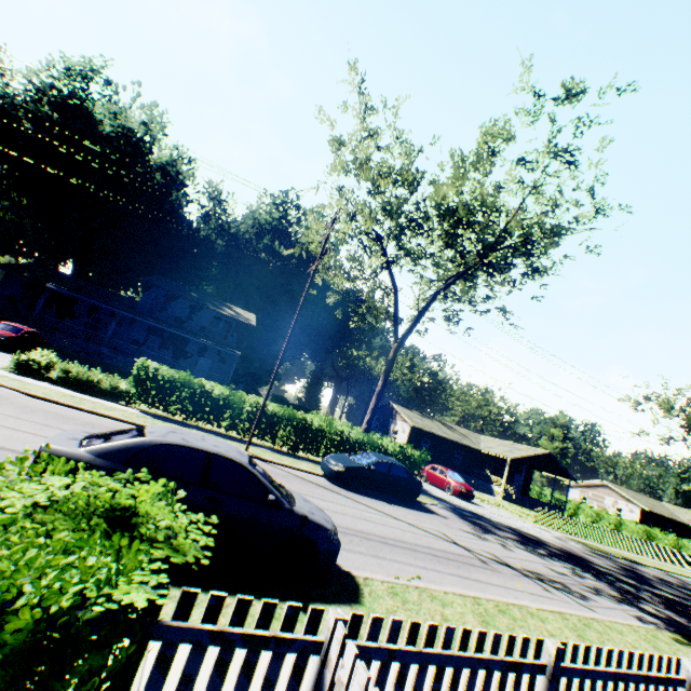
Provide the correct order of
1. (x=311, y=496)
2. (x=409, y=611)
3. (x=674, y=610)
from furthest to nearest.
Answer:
1. (x=674, y=610)
2. (x=311, y=496)
3. (x=409, y=611)

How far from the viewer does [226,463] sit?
547 centimetres

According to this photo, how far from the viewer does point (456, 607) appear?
6508 millimetres

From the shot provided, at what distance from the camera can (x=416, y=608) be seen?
19.4ft

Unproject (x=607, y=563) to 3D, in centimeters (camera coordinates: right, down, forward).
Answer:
(1411, 1173, 1862)

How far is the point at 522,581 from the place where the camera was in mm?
10008

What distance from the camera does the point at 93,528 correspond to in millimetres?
2064

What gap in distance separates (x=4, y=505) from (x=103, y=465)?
320cm

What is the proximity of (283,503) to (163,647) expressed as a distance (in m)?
3.37

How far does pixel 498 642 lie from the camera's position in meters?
3.31

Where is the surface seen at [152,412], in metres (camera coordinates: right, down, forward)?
(-8.99, 3.15, 16.12)

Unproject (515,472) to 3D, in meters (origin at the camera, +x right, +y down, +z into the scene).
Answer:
(22.01, 16.42, 44.72)

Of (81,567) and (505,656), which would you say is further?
(505,656)

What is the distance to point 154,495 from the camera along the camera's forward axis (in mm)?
2520

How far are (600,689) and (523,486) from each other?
48269 millimetres

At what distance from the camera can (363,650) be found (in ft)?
9.06

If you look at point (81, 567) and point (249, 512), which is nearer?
point (81, 567)

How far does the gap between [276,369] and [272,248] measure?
42708 mm

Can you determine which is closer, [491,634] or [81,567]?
[81,567]

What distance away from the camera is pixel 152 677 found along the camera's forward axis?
89.0 inches

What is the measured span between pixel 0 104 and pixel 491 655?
7040 cm

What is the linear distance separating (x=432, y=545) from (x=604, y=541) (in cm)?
2608

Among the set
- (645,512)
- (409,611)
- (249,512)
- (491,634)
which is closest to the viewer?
(491,634)
